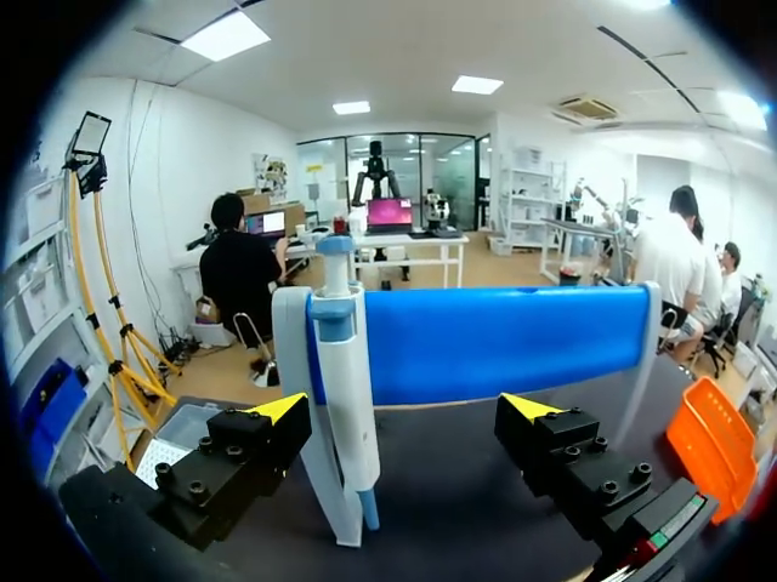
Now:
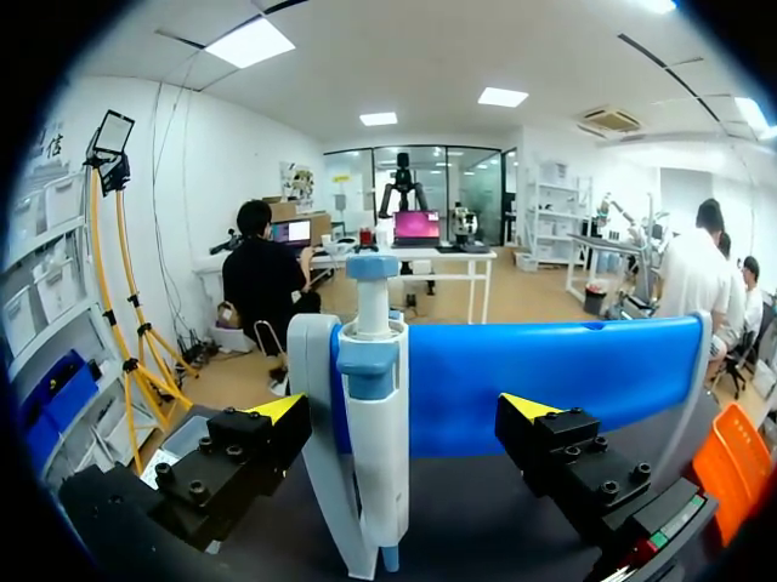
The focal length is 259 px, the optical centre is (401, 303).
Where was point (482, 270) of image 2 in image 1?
[455, 255]
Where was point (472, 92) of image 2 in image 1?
[446, 81]
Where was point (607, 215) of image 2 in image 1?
[580, 199]
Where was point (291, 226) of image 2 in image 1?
[266, 217]
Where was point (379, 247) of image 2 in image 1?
[352, 235]
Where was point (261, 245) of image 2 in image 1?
[236, 237]
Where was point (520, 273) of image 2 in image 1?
[494, 257]
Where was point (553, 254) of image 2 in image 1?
[527, 238]
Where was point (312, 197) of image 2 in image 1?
[286, 187]
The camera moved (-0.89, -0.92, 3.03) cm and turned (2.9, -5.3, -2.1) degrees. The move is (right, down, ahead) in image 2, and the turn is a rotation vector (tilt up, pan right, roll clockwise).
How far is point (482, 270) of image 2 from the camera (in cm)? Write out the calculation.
Match in image 1: (455, 255)
Lens distortion: small
Corrected for the turn = (455, 255) rotated by (-2.9, 5.3, 2.1) degrees = (482, 270)
Shift in x = 482 − 482 = 0 px, too small to triangulate
Depth ≈ 370.5 cm
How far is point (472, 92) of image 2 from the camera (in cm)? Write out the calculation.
Match in image 1: (446, 81)
Lens distortion: too large to triangulate
Depth ≈ 246.9 cm
